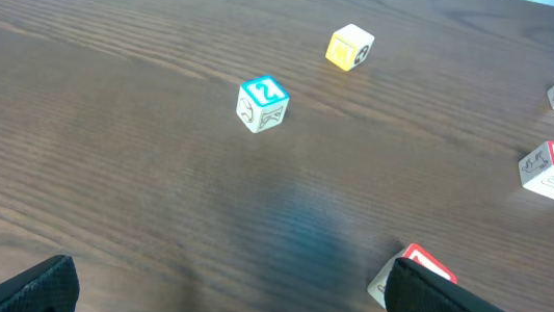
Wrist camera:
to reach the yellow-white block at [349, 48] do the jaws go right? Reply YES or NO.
YES
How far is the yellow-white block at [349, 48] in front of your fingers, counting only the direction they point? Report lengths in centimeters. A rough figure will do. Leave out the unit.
27
